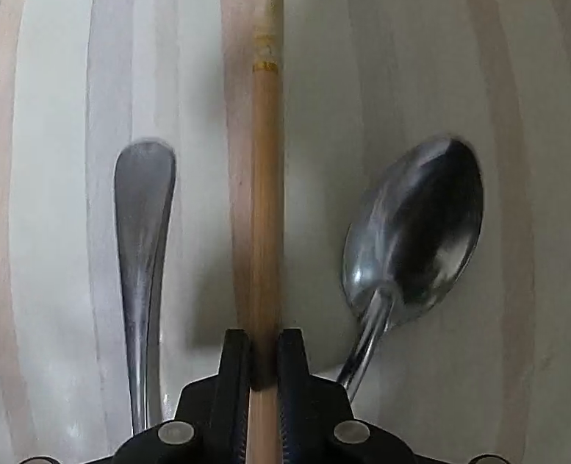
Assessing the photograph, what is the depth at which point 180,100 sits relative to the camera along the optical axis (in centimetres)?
13.0

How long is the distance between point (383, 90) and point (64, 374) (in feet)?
0.44

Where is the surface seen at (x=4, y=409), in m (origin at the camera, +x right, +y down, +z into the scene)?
(-0.099, 0.064, 0.130)

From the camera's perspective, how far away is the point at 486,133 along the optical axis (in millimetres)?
131

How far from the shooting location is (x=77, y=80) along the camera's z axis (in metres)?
0.13

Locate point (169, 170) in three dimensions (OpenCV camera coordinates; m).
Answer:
(-0.034, -0.018, 0.130)

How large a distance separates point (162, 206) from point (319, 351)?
0.206 feet

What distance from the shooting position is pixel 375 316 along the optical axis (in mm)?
126

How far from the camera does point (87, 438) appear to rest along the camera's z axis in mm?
130

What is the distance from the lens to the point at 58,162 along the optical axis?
0.13m

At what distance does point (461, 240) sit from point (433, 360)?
4.1 centimetres

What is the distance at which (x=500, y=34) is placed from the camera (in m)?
0.13

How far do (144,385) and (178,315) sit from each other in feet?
0.09

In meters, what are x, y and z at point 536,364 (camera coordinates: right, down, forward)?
(0.085, 0.044, 0.131)

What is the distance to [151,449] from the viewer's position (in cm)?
7.1

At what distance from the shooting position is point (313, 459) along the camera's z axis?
0.07 m

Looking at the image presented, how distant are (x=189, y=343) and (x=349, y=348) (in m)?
0.05

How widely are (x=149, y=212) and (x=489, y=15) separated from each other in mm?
130
